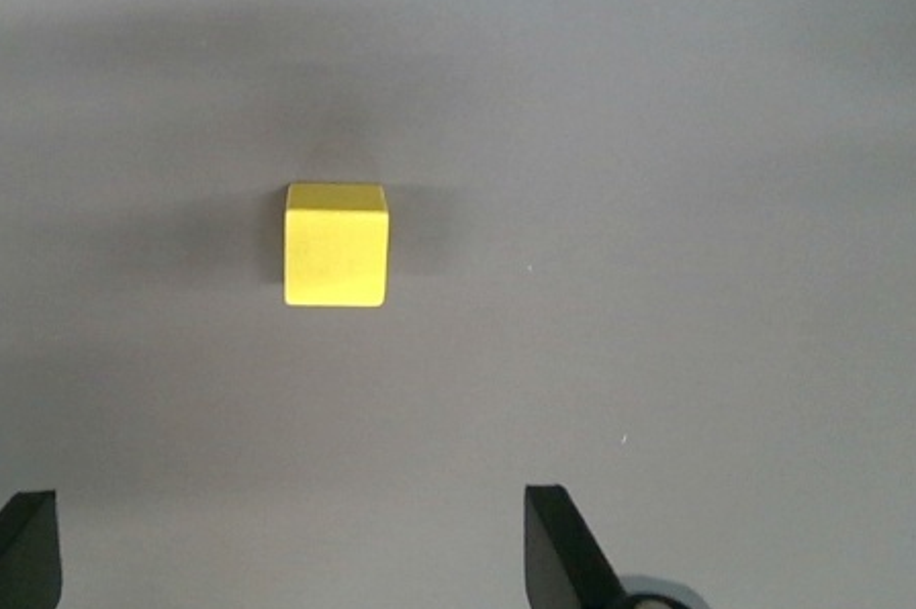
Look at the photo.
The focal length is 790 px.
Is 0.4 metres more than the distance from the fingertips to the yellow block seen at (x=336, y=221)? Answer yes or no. Yes
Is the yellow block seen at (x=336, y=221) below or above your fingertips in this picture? Above
